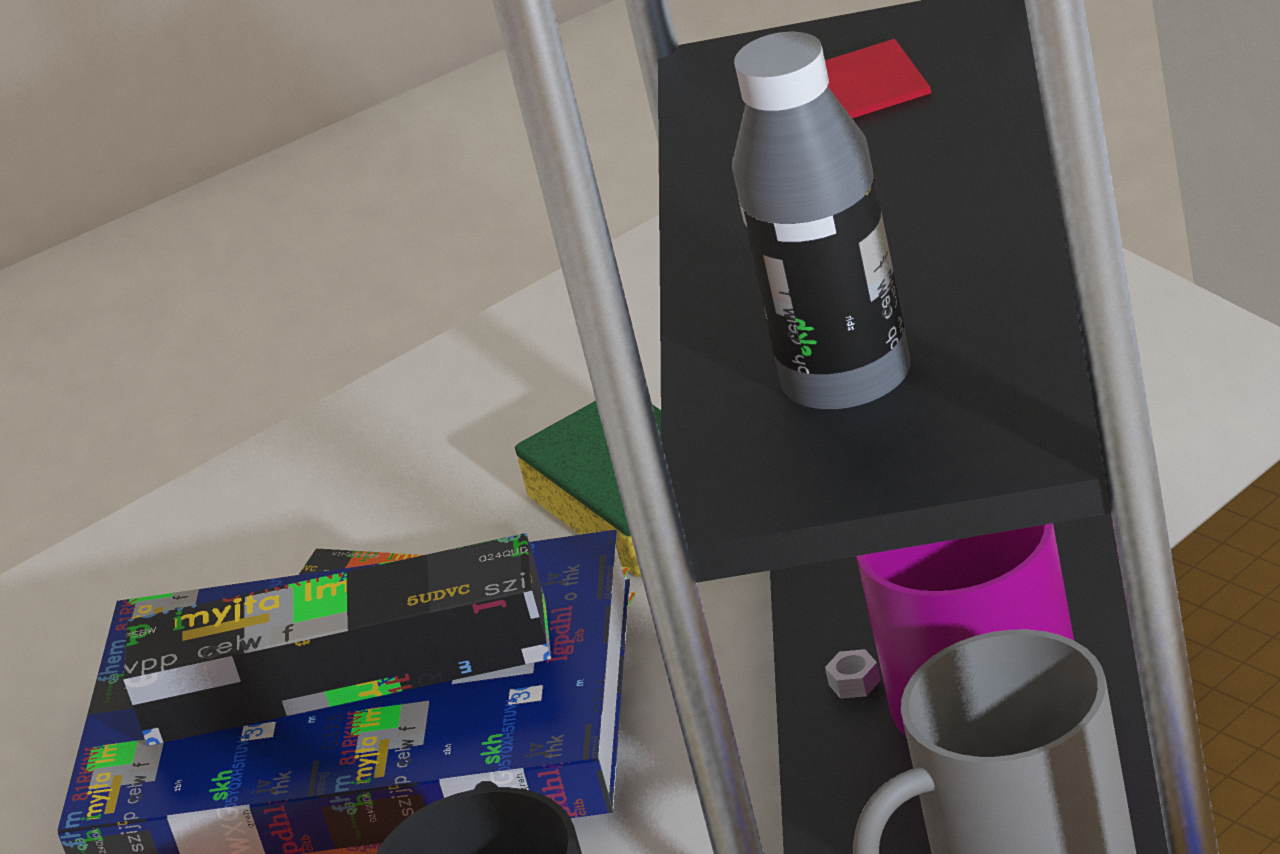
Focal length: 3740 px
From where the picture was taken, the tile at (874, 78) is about 149 centimetres away.
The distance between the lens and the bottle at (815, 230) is 127 centimetres.
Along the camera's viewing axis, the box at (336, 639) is 158 centimetres out.
